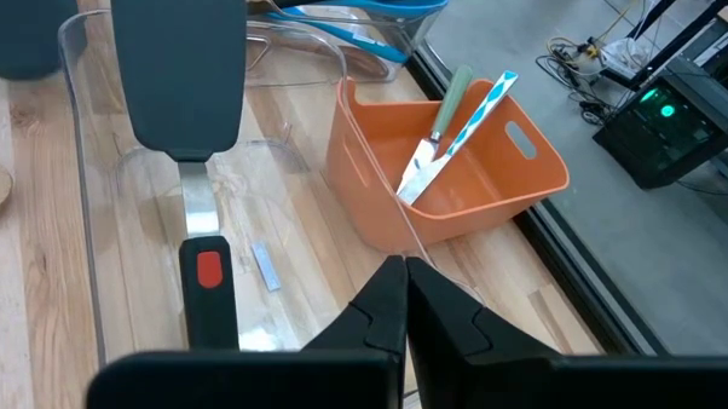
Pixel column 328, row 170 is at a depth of 356 mm.
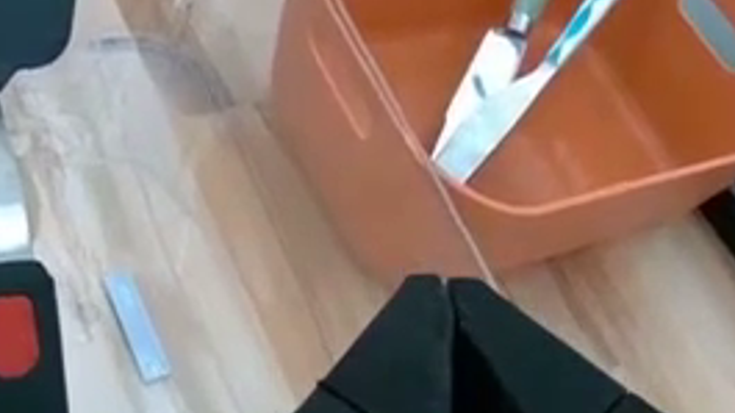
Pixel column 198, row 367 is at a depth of 292 mm.
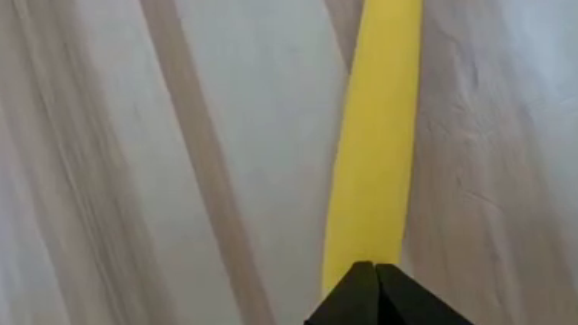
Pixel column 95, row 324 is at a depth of 126 mm.
